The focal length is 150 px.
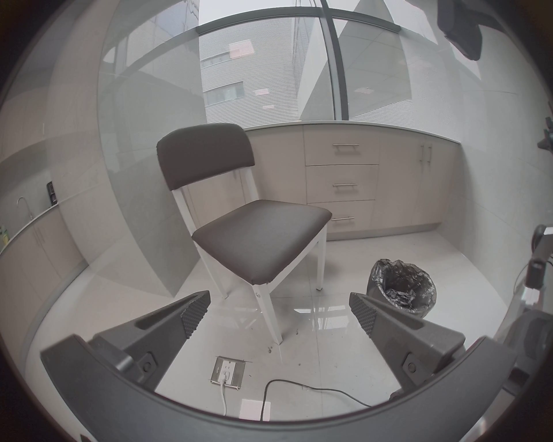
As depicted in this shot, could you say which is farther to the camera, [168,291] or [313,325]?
[168,291]

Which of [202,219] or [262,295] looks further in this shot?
[202,219]

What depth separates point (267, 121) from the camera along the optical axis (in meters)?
1.132

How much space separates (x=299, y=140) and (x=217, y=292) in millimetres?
935

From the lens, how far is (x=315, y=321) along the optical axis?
56.6cm

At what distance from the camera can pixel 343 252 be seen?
94.8 centimetres

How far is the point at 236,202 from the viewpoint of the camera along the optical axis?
0.907 metres

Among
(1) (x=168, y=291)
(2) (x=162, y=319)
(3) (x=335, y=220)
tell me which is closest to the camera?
(2) (x=162, y=319)

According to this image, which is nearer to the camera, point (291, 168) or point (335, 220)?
point (291, 168)

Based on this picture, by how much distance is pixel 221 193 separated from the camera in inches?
34.68

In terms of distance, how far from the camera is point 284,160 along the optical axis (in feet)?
2.549

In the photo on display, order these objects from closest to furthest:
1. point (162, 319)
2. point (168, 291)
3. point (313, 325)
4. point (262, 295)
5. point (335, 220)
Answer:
point (162, 319) → point (262, 295) → point (313, 325) → point (168, 291) → point (335, 220)

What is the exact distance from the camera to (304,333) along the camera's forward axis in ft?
1.722

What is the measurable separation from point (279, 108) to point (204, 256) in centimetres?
124.5

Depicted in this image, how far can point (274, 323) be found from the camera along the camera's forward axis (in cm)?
40.7

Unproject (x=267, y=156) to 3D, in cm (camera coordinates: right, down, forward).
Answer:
(-4.9, -34.9, 77.1)

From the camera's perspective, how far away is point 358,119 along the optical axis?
101.2 cm

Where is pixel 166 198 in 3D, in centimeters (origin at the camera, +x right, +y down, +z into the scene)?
(-61.9, -13.0, 72.2)

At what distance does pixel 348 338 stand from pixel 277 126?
1.033 m

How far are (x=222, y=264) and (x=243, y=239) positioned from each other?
0.285ft

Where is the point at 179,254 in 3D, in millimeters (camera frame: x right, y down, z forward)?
(-594, 206, 809)

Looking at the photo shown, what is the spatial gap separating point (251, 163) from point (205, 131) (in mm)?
246

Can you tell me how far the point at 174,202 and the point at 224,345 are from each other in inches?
31.67
